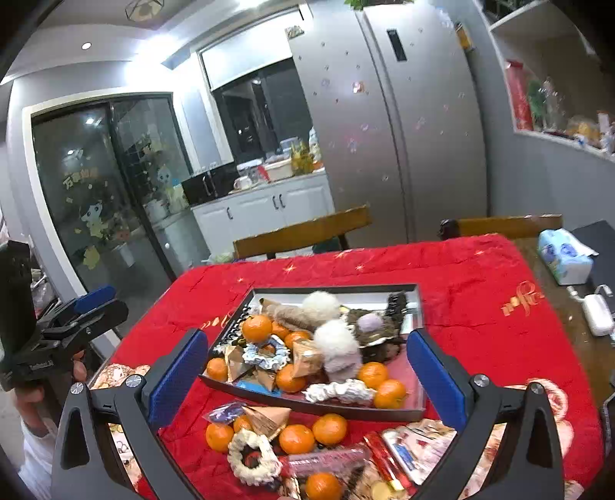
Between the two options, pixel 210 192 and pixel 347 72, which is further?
pixel 210 192

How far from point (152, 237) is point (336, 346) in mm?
1946

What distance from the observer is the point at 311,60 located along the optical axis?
86.8 centimetres

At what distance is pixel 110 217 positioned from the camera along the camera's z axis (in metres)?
1.28

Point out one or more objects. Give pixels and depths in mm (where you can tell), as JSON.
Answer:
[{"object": "cream scrunchie", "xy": [251, 454], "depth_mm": 185}, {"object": "dark-rimmed tray", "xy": [416, 304]}, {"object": "white charger", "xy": [596, 313]}, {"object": "tissue pack", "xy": [564, 261]}]

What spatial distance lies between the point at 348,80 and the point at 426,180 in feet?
2.11

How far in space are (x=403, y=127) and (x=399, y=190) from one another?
0.33 metres

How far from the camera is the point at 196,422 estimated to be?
0.846 feet

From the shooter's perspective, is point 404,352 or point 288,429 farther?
point 404,352

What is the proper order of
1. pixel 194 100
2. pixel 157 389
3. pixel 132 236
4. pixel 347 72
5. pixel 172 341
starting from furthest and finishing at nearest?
pixel 194 100
pixel 132 236
pixel 347 72
pixel 172 341
pixel 157 389

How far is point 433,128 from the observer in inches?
35.84

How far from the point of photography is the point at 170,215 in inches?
75.25

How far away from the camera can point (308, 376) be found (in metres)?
0.28

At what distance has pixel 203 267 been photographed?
71.9 cm

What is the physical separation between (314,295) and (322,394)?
0.480ft

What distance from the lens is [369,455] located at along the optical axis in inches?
6.79

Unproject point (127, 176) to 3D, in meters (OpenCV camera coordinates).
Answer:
(-1.430, -0.679, 1.402)

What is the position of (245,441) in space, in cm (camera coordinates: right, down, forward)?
(-6.5, 19.1, 19.1)
